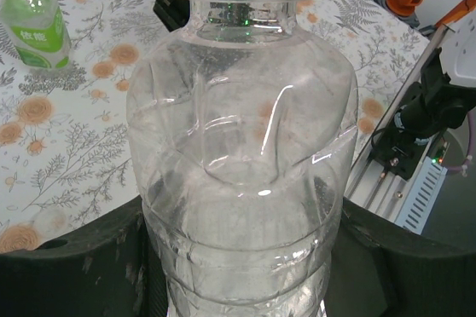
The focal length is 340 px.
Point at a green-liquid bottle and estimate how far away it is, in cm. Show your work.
Position in the image: (31, 23)
Endpoints: (0, 21), (57, 1)
Apparent size = sqrt((57 - 0)^2 + (21 - 1)^2) = 60 px
True size ≈ 6.5 cm
Depth = focal length * true size / apparent size = 340 * 6.5 / 60 = 36.8 cm
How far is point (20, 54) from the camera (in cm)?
42.2
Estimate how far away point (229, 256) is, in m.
0.09
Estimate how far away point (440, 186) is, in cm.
52.0
